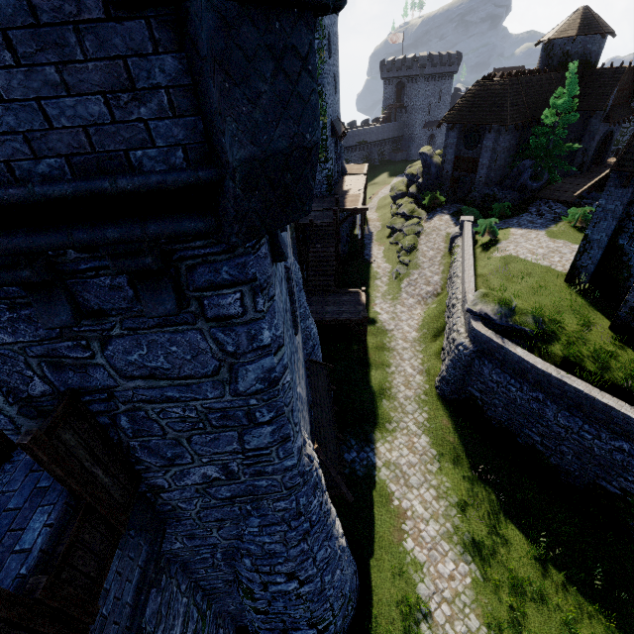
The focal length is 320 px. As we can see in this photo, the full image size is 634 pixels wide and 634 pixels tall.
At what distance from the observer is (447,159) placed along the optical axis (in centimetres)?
3297

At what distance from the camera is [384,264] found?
97.1 feet

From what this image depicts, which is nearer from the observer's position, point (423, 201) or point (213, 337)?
point (213, 337)

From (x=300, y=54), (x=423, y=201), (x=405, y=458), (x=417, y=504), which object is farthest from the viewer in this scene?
(x=423, y=201)

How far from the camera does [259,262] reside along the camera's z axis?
3301 millimetres

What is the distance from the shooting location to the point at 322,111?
25.2m

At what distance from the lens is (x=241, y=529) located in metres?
6.50

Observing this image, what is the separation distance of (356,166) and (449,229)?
14553 millimetres

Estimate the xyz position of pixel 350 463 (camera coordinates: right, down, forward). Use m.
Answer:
(1.60, 7.05, 15.29)

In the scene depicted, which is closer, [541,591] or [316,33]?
[541,591]

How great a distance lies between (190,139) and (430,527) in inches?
612

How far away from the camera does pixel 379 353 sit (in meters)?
20.8

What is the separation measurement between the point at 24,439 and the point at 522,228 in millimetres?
29643

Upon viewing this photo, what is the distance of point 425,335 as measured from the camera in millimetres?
21266

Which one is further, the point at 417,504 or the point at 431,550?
the point at 417,504

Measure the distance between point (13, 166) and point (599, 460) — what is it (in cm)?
1689

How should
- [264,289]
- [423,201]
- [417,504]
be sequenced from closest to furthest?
1. [264,289]
2. [417,504]
3. [423,201]

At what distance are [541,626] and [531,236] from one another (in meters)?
21.9

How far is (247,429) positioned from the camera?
459cm

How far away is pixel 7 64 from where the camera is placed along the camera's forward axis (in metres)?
1.75

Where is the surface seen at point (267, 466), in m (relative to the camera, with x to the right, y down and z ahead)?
(-0.80, 2.45, 5.20)

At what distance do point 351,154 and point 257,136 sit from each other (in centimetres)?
6769

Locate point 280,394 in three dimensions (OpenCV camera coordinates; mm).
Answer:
(-500, 1075, 4383)
